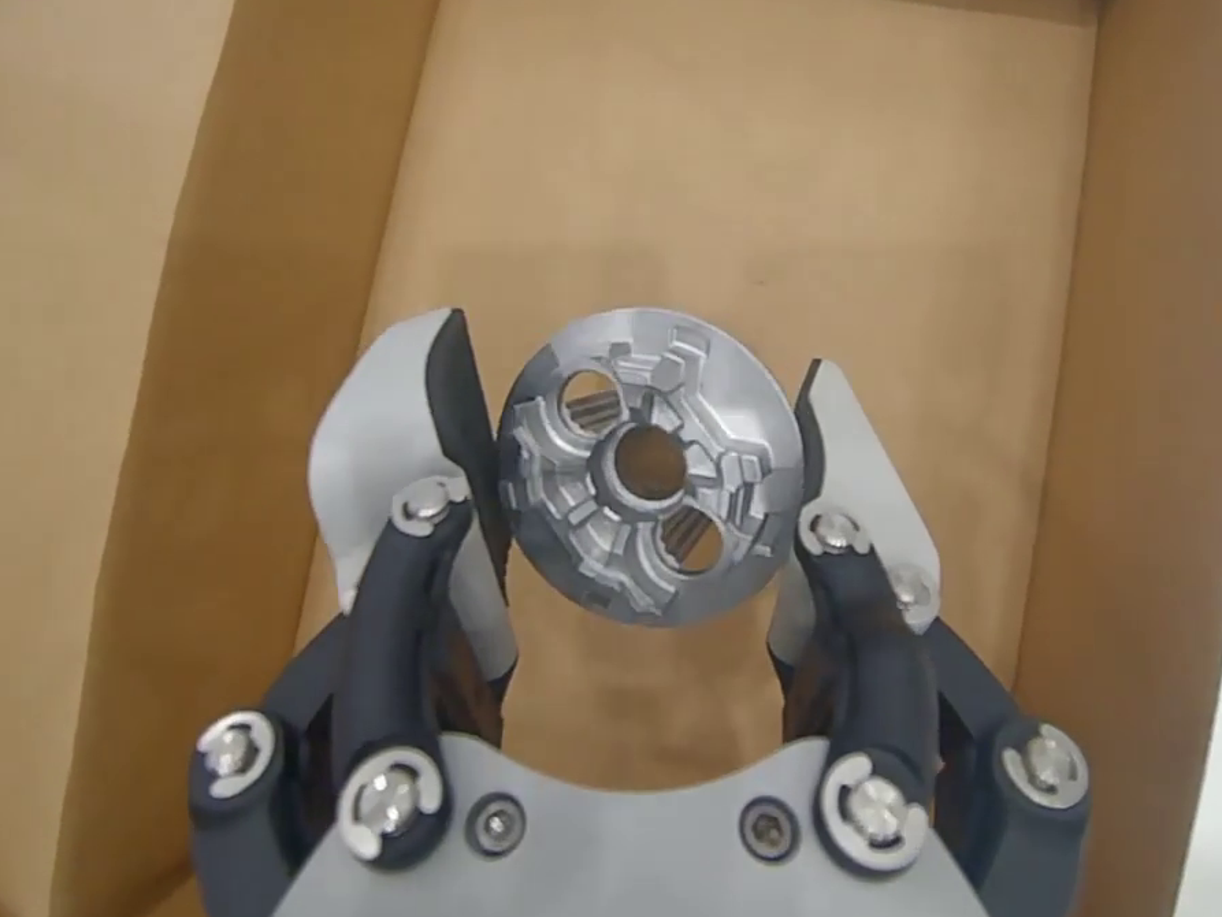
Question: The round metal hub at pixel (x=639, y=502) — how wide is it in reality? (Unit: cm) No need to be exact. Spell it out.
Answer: five centimetres

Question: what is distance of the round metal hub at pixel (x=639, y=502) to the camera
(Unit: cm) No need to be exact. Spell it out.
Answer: twelve centimetres

